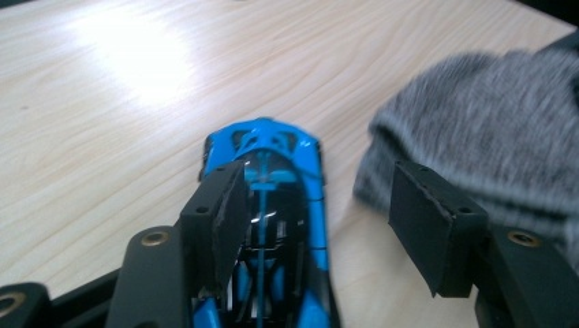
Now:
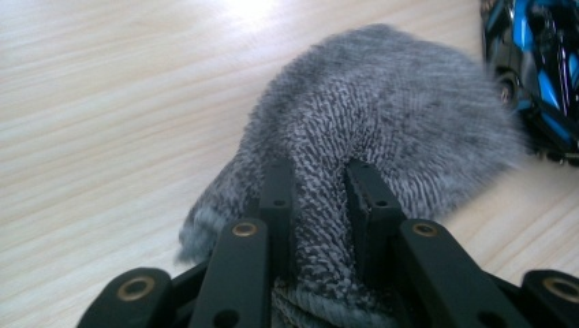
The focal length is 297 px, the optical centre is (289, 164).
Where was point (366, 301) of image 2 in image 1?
out of view
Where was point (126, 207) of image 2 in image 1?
out of view
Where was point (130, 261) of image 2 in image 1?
out of view
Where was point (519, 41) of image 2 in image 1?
hidden
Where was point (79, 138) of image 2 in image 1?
out of view
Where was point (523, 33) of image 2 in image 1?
hidden
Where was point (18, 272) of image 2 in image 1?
out of view
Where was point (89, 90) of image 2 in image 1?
out of view
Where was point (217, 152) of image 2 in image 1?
out of view
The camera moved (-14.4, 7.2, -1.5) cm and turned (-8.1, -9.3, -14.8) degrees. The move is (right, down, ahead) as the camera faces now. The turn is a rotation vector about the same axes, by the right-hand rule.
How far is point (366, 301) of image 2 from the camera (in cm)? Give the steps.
In image 1: out of view, so can't triangulate
Depth by eye ≈ 7.6 cm
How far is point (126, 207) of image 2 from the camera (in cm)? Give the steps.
In image 1: out of view, so can't triangulate
Depth by eye ≈ 12.7 cm
